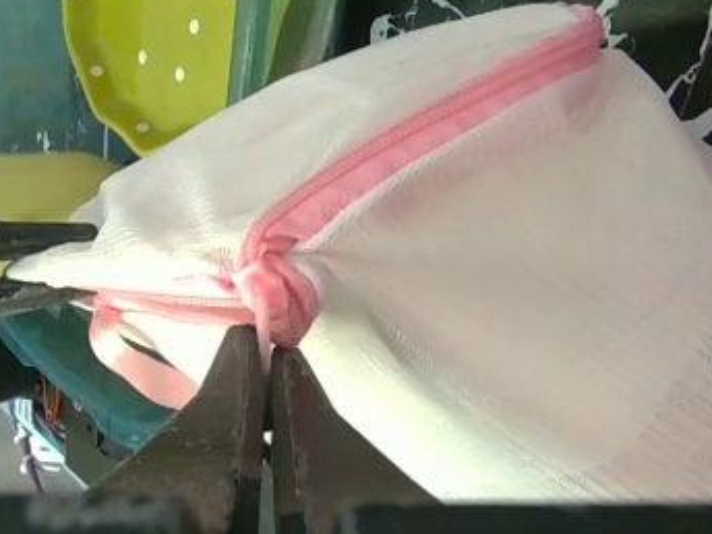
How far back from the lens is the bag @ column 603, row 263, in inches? That's 6.6 in.
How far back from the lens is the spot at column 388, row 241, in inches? That's 5.8 in.
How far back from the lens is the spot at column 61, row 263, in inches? That's 6.6 in.
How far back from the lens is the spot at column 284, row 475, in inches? That's 3.4 in.
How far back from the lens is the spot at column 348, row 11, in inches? That's 14.4 in.
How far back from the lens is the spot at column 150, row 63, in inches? That's 16.9 in.
